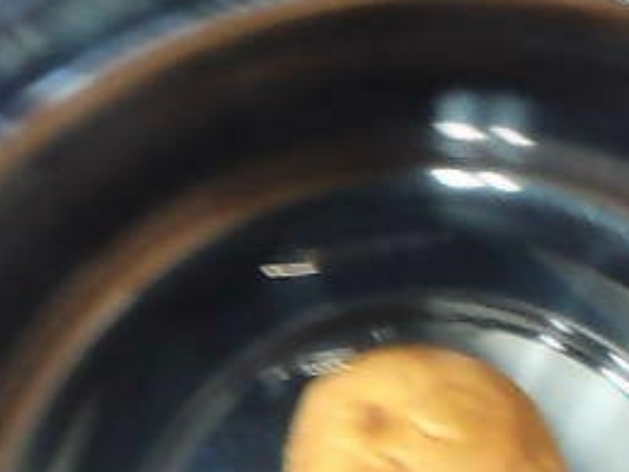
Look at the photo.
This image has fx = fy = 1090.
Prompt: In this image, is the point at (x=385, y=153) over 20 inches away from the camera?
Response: no

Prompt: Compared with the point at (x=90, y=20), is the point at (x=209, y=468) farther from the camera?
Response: yes

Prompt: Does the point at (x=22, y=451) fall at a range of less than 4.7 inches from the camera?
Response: no

